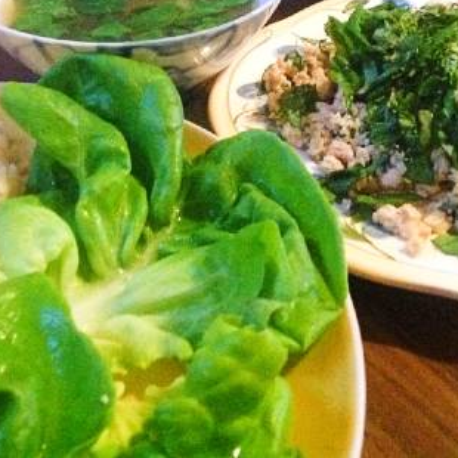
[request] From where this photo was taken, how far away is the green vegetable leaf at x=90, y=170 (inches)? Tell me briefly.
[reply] About 23.0 inches from the camera.
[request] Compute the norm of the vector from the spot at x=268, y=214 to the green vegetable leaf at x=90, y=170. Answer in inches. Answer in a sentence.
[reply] It comes to 2.9 inches.
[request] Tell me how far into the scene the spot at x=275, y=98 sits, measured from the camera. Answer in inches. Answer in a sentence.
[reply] The camera is 27.9 inches from the spot at x=275, y=98.
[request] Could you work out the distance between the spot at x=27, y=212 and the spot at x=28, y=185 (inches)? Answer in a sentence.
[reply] My estimate is 1.4 inches.
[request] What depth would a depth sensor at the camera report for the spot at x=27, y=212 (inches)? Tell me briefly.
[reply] 22.3 inches.
